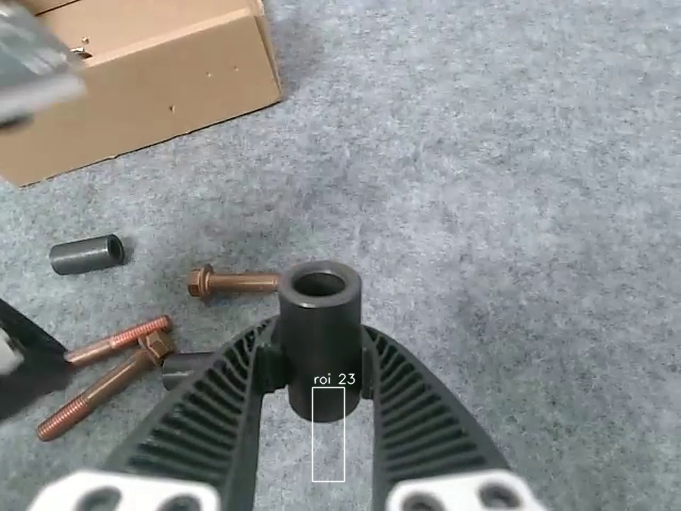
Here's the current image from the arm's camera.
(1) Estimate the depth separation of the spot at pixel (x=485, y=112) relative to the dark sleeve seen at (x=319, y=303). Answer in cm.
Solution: Roughly 19.1 centimetres.
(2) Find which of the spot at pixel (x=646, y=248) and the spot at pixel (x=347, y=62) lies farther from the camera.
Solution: The spot at pixel (x=347, y=62) is deeper.
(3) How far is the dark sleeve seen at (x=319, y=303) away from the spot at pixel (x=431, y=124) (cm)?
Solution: Roughly 22.1 centimetres.
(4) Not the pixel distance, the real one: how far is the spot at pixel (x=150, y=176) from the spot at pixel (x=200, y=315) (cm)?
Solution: They're about 10.7 centimetres apart.
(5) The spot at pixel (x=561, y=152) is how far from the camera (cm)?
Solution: It's about 27.9 centimetres away.
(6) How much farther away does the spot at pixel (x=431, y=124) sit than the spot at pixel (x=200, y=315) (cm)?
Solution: Around 4.0 centimetres deeper.
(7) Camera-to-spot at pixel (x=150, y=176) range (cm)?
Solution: Around 30.7 centimetres.
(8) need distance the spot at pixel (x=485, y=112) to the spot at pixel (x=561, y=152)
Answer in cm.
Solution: My estimate is 5.2 centimetres.
